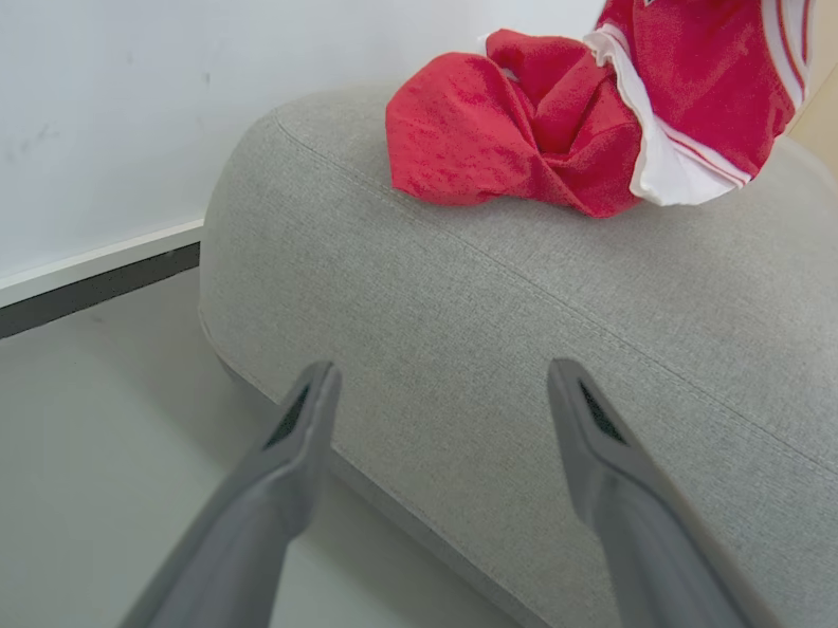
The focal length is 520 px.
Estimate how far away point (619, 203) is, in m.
0.345
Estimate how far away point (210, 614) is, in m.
0.061
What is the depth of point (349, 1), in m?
0.684
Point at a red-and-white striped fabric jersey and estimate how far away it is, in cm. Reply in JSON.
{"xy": [707, 68], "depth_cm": 30.7}
